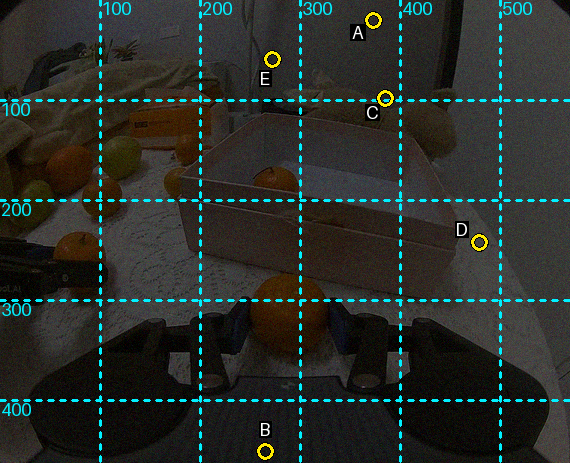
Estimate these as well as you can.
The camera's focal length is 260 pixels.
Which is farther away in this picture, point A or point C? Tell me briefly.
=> Point C lies farther out.
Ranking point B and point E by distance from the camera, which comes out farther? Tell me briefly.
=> Point E is further.
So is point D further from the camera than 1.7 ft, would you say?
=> no
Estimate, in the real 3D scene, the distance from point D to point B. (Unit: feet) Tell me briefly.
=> The distance is about 1.0 ft.
